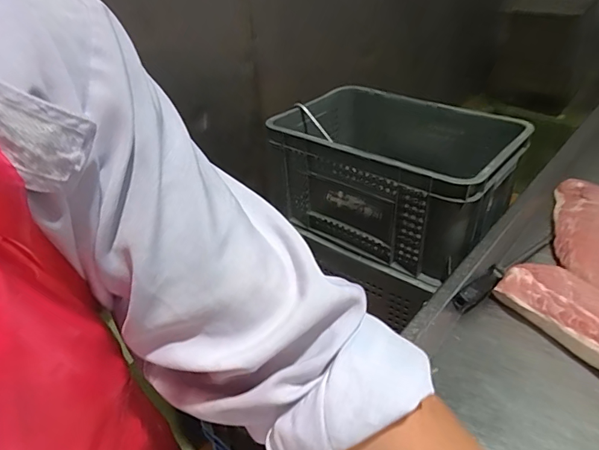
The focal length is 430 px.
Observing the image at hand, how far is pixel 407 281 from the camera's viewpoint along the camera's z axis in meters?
0.913

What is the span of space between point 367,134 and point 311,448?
1.052m

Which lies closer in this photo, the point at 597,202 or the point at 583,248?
the point at 583,248

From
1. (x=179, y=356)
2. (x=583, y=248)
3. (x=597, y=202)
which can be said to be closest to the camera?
(x=179, y=356)

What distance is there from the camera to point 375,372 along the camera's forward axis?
0.279m

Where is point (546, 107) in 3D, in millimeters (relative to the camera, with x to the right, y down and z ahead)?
(1375, -656, 2402)

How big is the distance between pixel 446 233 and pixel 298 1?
2.528 ft

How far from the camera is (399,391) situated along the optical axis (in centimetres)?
27.1

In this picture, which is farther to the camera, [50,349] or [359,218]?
[359,218]

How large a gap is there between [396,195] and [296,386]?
2.136ft

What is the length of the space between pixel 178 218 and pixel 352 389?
15.0cm

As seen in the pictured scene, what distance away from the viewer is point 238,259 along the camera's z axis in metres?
0.265

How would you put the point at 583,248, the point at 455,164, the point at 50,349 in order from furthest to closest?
1. the point at 455,164
2. the point at 583,248
3. the point at 50,349

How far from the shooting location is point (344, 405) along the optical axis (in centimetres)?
26.6

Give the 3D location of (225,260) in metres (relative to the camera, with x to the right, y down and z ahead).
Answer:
(-0.044, 0.021, 0.257)

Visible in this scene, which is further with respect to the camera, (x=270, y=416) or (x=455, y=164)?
(x=455, y=164)

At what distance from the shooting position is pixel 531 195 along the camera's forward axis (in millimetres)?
1039

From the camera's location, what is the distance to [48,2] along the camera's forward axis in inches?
8.22

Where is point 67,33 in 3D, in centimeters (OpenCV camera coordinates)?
(-11.2, -9.3, 20.9)

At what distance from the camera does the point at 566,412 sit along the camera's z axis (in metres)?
0.576

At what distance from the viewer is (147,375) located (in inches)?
12.43

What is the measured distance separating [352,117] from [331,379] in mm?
1047

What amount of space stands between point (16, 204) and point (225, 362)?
141 millimetres
